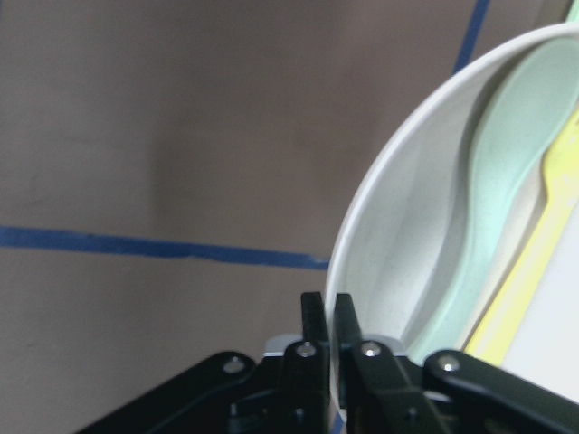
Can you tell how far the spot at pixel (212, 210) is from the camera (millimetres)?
238 mm.
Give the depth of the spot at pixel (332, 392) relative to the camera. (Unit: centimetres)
19.1 cm.
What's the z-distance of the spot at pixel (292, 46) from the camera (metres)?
0.224 m.
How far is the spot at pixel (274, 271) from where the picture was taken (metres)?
0.264 m.
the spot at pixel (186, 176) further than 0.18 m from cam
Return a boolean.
True
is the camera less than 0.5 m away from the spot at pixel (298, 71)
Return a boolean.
True
